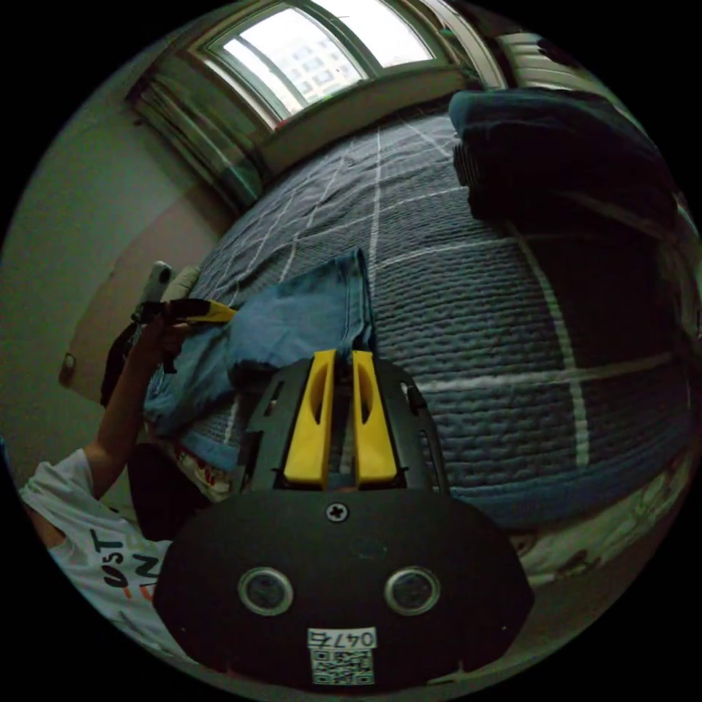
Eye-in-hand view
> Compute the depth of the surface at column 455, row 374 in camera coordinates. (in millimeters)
~194 mm
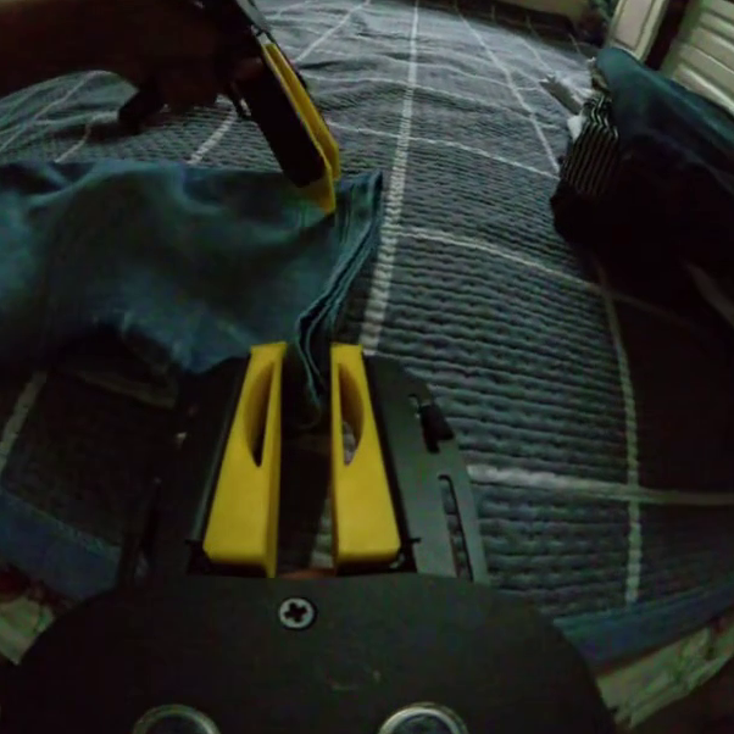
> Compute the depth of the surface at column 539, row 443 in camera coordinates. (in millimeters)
~233 mm
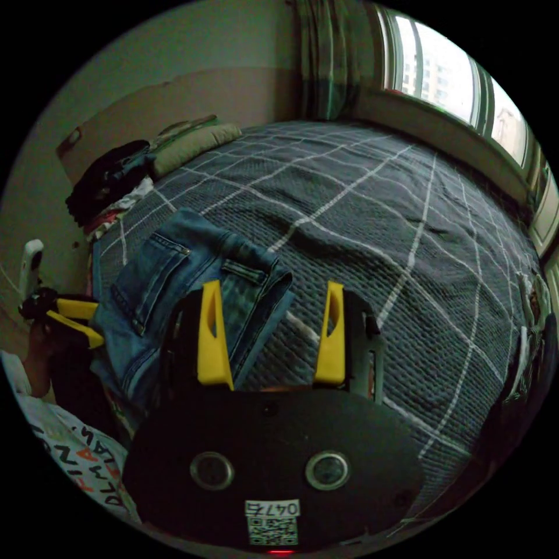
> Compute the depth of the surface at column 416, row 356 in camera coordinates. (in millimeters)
~208 mm
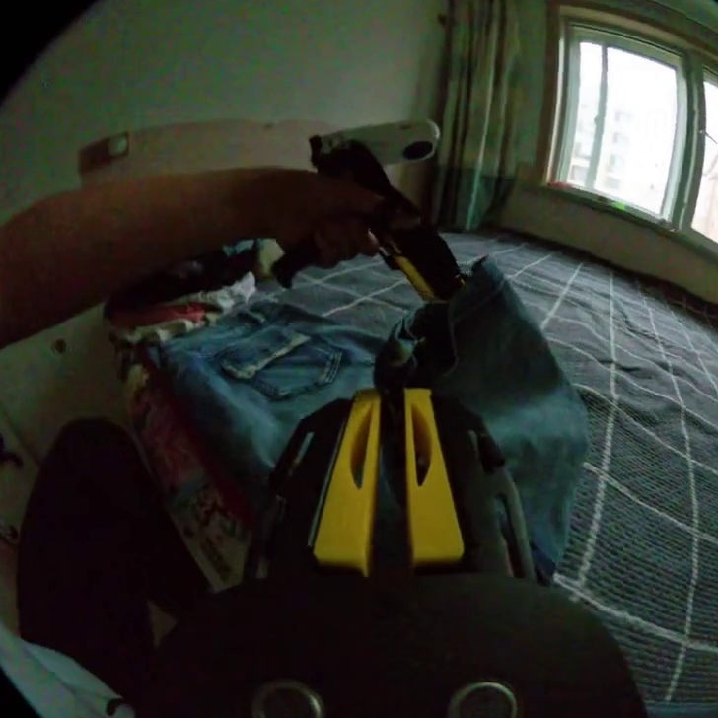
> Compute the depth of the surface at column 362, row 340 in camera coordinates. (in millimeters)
~586 mm
